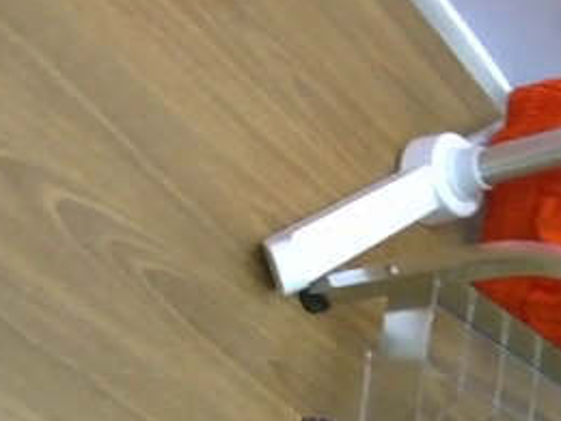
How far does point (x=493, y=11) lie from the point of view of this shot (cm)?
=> 68.5
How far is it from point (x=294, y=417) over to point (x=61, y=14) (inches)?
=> 9.7
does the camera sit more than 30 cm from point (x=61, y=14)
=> Yes.
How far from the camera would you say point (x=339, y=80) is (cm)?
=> 56.5
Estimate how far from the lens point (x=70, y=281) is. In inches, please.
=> 15.1
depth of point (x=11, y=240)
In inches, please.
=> 14.4
